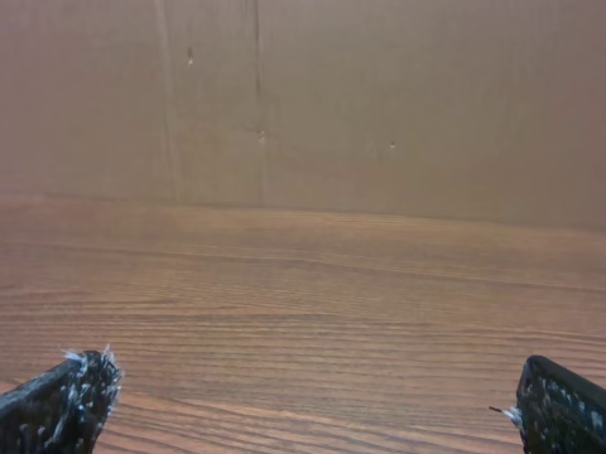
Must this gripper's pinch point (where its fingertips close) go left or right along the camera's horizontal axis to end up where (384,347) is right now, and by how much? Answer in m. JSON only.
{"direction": "right", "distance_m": 0.070}

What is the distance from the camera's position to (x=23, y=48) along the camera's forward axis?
2.043 ft

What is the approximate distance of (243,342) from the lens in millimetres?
376

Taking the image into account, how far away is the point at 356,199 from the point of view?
62.8 cm

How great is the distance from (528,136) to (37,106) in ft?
2.427

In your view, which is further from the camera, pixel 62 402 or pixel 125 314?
pixel 125 314

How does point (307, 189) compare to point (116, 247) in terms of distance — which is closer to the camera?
point (116, 247)

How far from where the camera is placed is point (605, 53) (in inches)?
19.25

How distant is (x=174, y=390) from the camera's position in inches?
12.91

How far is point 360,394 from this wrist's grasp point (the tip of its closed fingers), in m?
0.249

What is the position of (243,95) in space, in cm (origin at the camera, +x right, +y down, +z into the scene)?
(-8.6, -19.0, 59.4)

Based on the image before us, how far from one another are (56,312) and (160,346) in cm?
13.1

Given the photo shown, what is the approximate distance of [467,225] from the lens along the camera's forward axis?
592mm

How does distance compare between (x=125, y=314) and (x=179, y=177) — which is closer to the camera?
(x=125, y=314)

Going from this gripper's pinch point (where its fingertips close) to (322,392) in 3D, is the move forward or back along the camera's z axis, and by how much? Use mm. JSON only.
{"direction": "forward", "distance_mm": 228}

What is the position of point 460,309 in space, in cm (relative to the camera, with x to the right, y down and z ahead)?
(16.2, 8.5, 41.5)

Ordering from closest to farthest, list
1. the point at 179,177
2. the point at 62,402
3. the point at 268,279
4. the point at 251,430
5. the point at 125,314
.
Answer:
the point at 62,402
the point at 251,430
the point at 125,314
the point at 268,279
the point at 179,177

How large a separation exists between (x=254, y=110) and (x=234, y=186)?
125 millimetres

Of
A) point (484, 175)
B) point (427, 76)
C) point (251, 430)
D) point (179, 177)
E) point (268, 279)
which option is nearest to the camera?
point (251, 430)

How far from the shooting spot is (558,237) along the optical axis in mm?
555

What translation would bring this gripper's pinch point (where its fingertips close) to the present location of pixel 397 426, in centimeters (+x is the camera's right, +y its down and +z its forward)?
(6.4, 11.0, 19.7)

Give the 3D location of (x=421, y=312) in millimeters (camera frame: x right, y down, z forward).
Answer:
(120, 87, 411)

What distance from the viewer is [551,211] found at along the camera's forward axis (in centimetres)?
58.4

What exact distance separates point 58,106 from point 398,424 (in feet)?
2.179

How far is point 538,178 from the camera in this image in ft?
1.862

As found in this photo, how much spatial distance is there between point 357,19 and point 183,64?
25.3cm

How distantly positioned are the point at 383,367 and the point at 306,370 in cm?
6.5
